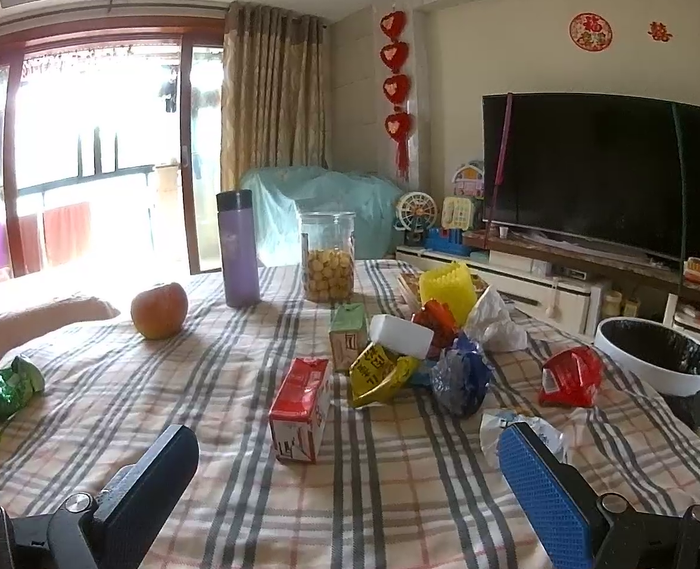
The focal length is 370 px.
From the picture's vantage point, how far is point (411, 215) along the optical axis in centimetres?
213.7

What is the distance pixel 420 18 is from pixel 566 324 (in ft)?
7.01

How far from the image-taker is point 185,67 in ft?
7.29

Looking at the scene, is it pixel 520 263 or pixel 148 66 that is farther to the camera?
pixel 148 66

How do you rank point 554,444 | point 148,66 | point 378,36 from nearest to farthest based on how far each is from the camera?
point 554,444 < point 378,36 < point 148,66

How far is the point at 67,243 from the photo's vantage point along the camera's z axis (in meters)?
2.87

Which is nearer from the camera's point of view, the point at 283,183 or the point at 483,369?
the point at 483,369

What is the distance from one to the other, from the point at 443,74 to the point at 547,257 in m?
1.40

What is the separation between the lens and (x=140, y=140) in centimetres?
322.5

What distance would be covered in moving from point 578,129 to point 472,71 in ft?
2.81

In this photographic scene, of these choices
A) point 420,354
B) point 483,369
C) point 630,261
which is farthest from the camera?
point 630,261

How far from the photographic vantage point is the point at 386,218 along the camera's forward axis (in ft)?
7.07

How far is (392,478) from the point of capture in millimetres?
237

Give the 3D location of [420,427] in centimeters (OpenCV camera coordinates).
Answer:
(6.1, 12.2, 29.5)

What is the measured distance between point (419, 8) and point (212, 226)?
7.173 ft

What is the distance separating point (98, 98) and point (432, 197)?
3.31 metres

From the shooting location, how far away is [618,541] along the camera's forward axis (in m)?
0.04

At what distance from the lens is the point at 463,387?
0.29 meters

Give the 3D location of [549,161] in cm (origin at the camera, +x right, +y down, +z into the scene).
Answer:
(95.5, -61.6, 152.1)

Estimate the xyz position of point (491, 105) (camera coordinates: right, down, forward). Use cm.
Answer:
(73.8, -95.8, 167.2)

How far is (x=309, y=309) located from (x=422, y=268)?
152.7 cm

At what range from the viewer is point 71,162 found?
9.201ft

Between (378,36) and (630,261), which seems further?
(378,36)
